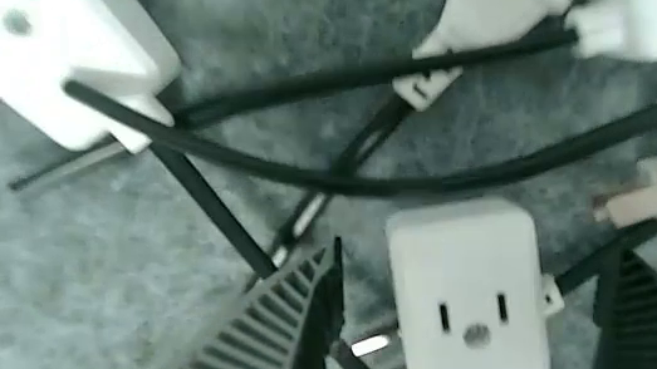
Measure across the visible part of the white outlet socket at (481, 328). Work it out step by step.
Physical size ≈ 2.9 cm
Opposite edges: (402, 339), (544, 321)
Size in pixels = √((544 - 402)² + (339 - 321)²) = 143 px
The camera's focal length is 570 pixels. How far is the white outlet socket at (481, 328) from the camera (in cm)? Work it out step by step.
Distance = focal length × physical size / size in pixels = 570 × 2.9 / 143 = 11.6 cm
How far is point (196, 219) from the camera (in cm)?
14.5
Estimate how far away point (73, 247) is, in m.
0.15
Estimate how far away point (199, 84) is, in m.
0.14
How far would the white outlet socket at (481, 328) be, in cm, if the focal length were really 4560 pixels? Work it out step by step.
Distance = focal length × physical size / size in pixels = 4560 × 2.9 / 143 = 92.5 cm
